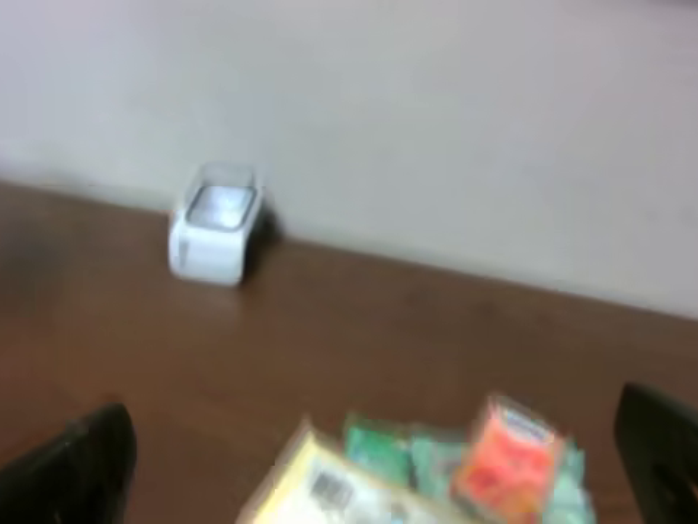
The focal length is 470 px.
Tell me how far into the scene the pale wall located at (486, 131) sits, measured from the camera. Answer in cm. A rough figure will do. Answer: Roughly 56 centimeters
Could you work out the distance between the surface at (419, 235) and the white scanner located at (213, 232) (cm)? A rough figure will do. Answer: Roughly 27 centimeters
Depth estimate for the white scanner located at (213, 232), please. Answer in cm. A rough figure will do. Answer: Roughly 54 centimeters
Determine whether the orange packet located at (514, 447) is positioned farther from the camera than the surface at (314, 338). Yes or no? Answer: No
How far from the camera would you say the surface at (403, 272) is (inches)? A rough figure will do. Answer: Roughly 24 inches
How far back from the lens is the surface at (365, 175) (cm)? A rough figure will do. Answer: Roughly 62 centimeters
